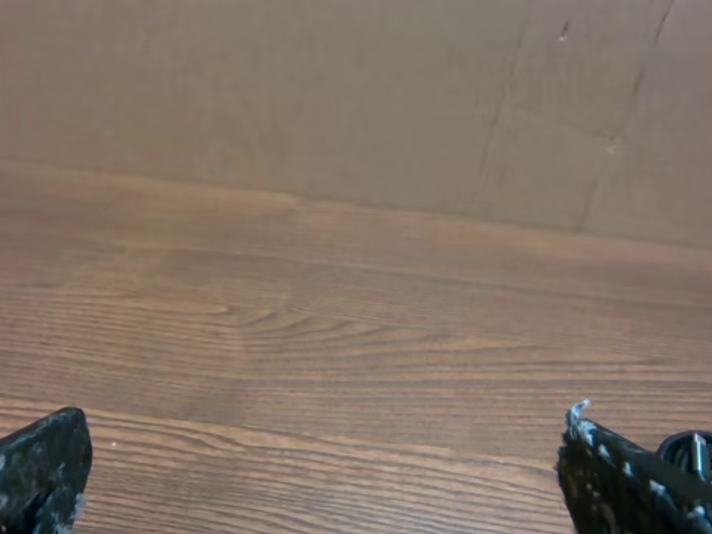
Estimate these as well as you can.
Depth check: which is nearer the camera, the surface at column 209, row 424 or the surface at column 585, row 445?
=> surface at column 585, row 445
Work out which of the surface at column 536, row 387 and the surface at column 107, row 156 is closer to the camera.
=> surface at column 536, row 387
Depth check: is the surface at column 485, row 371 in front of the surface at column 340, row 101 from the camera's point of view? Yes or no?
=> Yes
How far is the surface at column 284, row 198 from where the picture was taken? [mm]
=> 607
